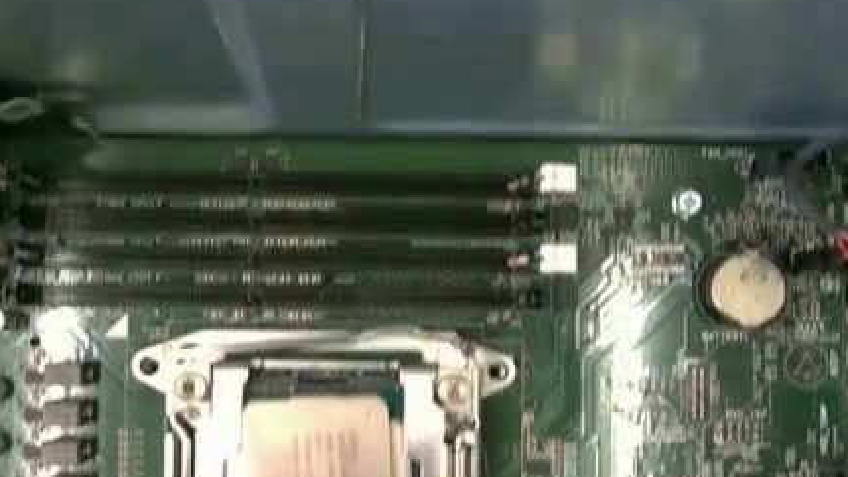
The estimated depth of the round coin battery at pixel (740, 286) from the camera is 207 millimetres.
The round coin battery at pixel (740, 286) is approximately 23 millimetres in width.
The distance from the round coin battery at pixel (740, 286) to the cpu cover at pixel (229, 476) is 144 millimetres.
